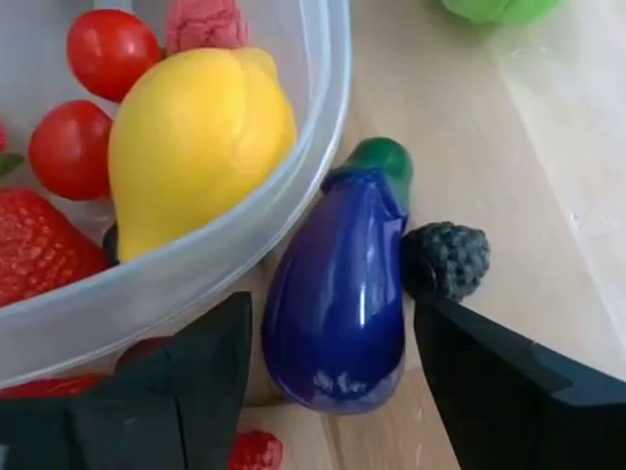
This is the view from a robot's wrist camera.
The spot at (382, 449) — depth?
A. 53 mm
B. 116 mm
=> B. 116 mm
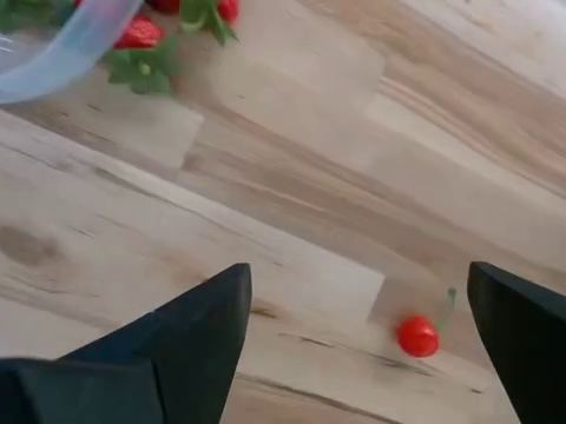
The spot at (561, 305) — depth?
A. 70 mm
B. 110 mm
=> A. 70 mm
